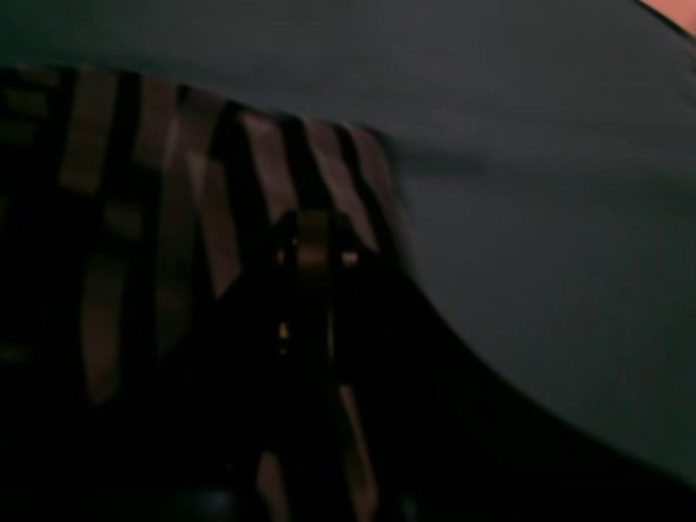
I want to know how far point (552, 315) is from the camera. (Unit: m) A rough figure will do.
Its depth is about 0.23 metres.
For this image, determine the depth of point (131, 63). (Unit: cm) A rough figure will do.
It's 24 centimetres away.
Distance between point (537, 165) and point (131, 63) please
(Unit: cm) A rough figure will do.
Looks like 26 centimetres.
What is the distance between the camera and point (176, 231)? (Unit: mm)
Close to 204 millimetres.
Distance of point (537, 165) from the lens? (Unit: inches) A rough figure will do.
10 inches from the camera.
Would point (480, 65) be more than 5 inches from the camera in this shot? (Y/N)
Y
